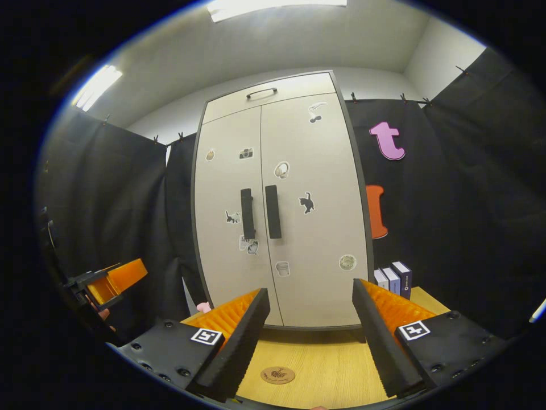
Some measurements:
What distance separates point (334,210) from the camera? 42.7 centimetres
If you stretched a string from point (286,208) straight to point (449,280), how long would it be? 112.7 centimetres
How far does the camera sit from point (286,208)? 46.3 centimetres
How far from the camera would you say point (427,319) is? 4.9 centimetres
